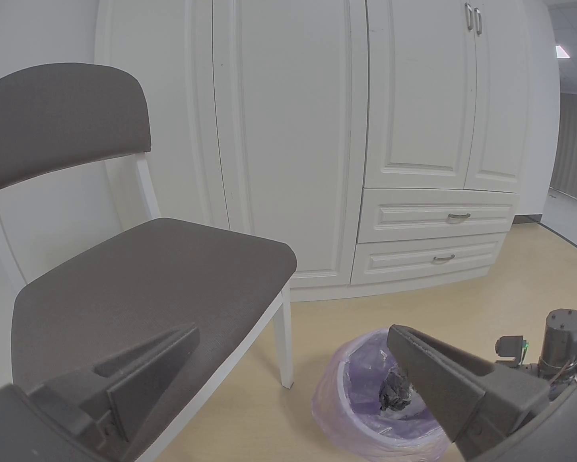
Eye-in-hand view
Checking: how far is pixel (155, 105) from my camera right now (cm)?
approx. 44.5cm
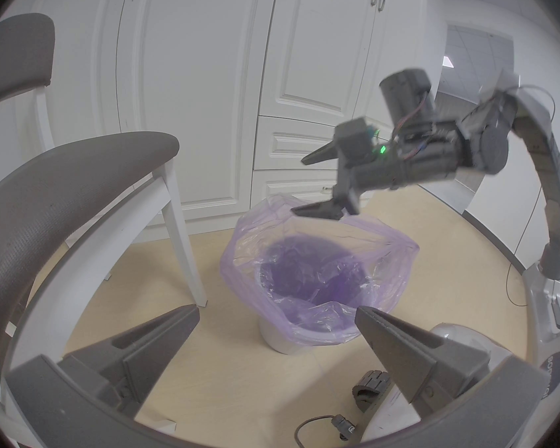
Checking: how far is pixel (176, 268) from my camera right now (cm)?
approx. 51.4cm
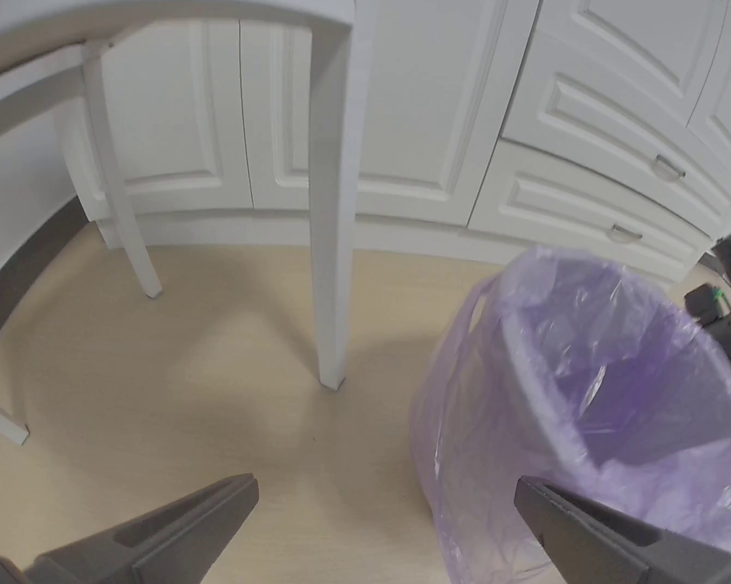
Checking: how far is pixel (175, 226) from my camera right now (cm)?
approx. 52.2cm
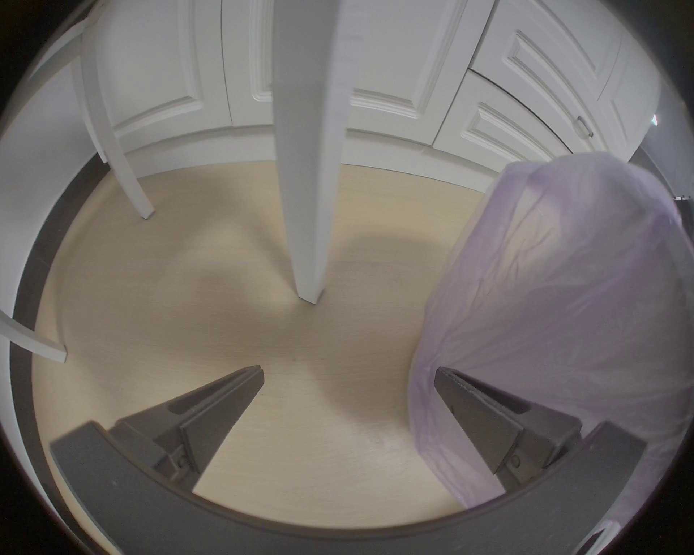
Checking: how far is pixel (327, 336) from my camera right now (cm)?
approx. 21.0cm
